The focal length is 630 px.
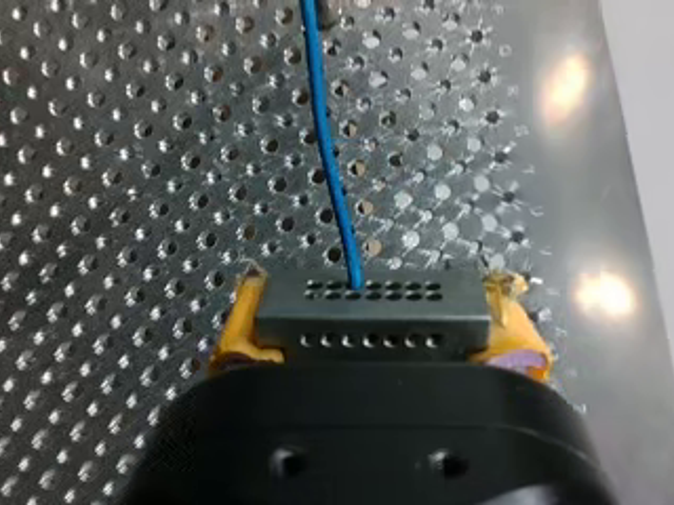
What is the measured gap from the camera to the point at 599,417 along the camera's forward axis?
12.35 inches

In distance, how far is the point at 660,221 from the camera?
1.059ft

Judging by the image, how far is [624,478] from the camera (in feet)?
1.027

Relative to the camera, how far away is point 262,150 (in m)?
0.322

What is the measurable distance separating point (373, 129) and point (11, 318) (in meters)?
0.205

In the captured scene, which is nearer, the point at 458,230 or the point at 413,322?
the point at 413,322

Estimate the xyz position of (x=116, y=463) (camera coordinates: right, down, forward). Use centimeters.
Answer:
(-11.0, 10.7, 32.5)

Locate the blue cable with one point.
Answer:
(329, 158)

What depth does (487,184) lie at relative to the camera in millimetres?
314

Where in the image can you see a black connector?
[369, 316]

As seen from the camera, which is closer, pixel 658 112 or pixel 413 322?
pixel 413 322

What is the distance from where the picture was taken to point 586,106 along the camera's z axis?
1.031ft

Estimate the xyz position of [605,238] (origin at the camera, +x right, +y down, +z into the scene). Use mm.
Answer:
(135, -7, 313)

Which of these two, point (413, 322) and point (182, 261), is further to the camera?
point (182, 261)

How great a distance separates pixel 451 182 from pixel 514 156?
3.4cm

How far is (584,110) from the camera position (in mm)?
314

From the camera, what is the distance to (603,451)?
314 mm

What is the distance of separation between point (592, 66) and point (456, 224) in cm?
10.5

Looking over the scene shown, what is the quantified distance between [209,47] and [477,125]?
0.139 meters
